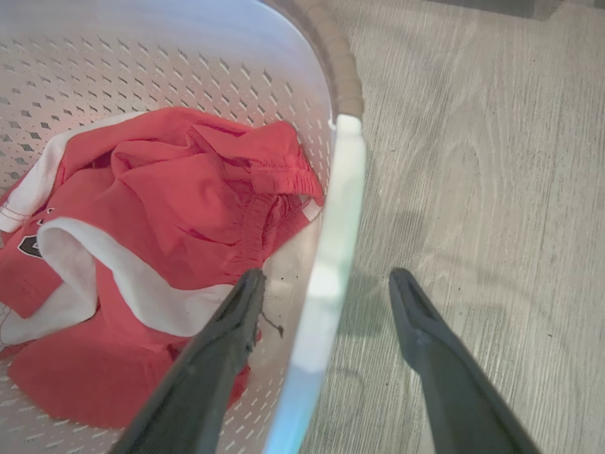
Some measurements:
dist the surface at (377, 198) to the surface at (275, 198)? Roughly 8.9 centimeters.
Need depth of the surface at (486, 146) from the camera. Roughly 24.5 centimeters.
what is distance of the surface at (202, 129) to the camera Roughly 20.4 centimeters.
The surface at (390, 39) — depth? I'd say 26.9 centimeters.
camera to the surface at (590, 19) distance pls The depth is 24.5 centimeters.
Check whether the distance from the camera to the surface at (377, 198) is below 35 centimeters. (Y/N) Y
